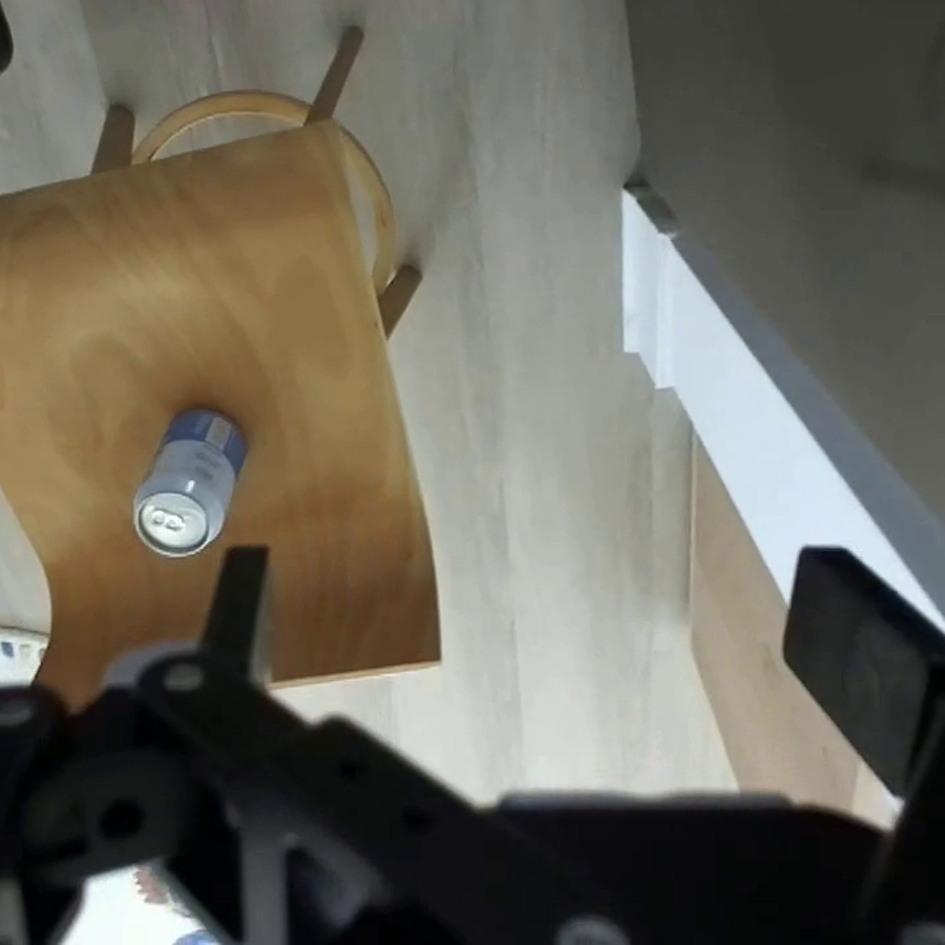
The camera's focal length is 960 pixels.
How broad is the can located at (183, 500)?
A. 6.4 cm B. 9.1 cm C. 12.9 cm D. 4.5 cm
A
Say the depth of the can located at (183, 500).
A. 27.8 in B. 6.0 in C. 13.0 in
A
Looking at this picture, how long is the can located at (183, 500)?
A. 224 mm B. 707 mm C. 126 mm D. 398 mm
C
